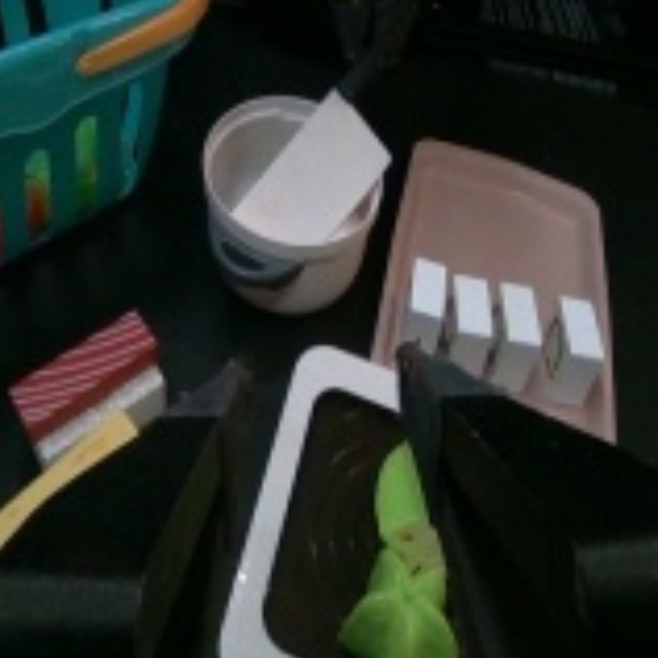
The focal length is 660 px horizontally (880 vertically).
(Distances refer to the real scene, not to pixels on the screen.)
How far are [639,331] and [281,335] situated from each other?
0.848 ft

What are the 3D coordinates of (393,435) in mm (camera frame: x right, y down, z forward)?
(36, 44, 373)

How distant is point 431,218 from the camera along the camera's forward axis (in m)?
0.505

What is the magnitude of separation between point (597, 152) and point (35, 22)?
48.6 centimetres

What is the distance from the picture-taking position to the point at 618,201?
55.6 cm

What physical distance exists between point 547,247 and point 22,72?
37.8 cm

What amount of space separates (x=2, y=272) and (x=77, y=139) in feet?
0.289

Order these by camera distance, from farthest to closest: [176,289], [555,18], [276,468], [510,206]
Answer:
1. [555,18]
2. [510,206]
3. [176,289]
4. [276,468]

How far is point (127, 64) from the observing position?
36.4cm

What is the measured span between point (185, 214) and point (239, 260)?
0.090m

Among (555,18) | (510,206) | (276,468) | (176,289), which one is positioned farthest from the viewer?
(555,18)

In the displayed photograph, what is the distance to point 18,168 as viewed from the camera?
0.364m

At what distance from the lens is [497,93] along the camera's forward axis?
614mm

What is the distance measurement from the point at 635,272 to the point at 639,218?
0.184 feet

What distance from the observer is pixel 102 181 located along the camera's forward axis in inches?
16.77

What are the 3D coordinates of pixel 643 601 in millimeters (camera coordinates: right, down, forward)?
(34, 22, 73)

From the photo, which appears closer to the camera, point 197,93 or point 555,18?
point 197,93

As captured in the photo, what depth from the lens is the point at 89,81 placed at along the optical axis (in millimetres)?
354

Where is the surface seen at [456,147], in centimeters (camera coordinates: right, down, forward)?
(10.5, -11.3, 54.4)

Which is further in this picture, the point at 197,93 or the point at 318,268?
the point at 197,93

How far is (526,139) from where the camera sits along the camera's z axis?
22.91 inches

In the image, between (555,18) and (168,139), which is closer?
(168,139)

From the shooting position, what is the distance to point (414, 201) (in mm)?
509
